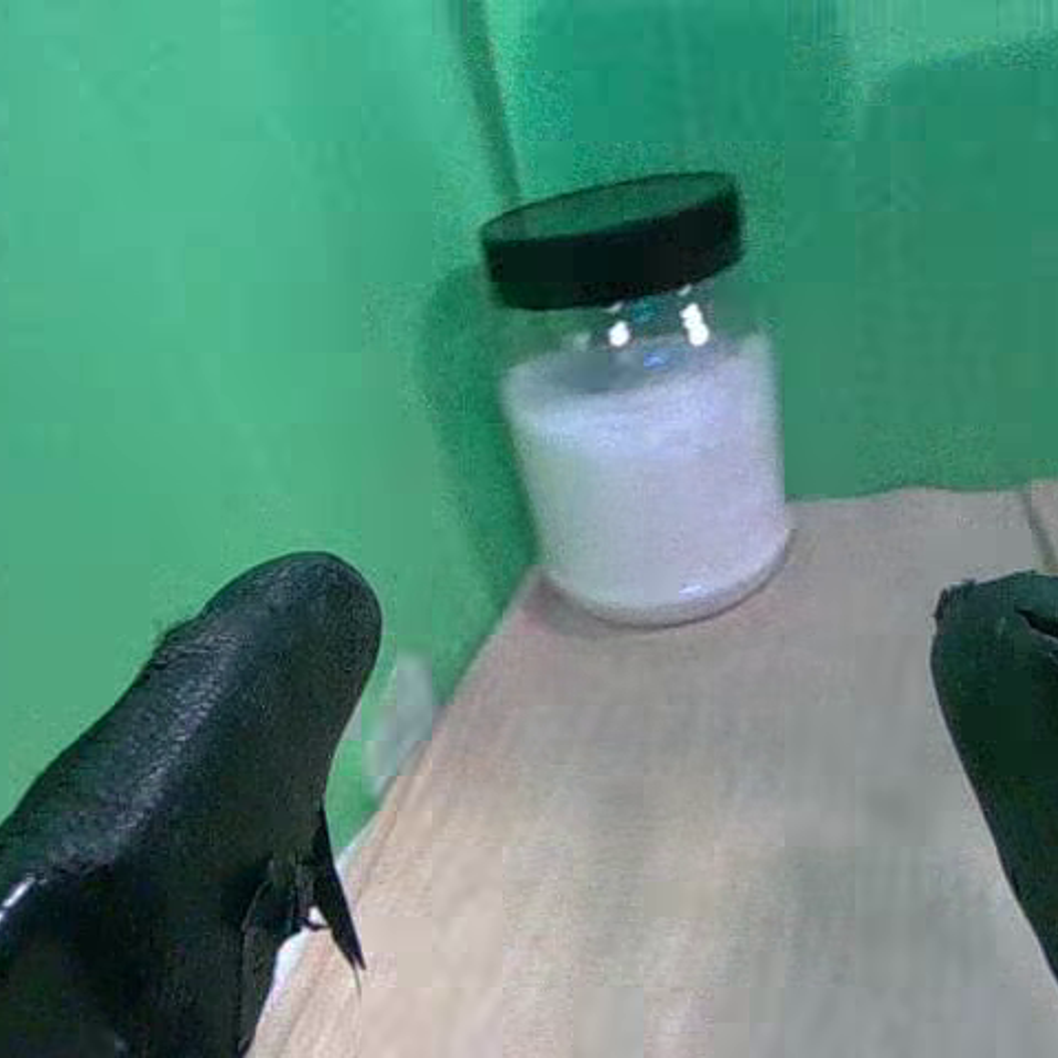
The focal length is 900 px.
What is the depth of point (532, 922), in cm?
24.4
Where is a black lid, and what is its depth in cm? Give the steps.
Position in the image: (644, 236)
Endpoints: (487, 269), (740, 216)
Span in the image = √((740 − 487)² + (269 − 216)²) = 258 px
Real span ≈ 8.5 cm
Distance from the camera = focal length × real span ÷ span in the image = 900 × 8.5 ÷ 258 = 29.7 cm
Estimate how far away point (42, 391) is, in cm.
19.7
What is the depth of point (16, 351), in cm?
19.2
